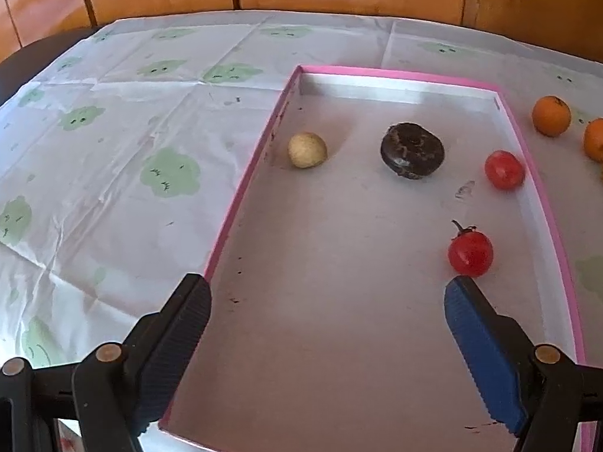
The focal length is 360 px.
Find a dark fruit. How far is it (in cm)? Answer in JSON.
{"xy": [413, 150], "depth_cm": 24.2}
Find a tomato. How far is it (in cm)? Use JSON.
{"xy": [504, 169], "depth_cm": 23.4}
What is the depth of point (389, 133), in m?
0.25
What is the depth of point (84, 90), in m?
0.40
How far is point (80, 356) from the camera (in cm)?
16.0
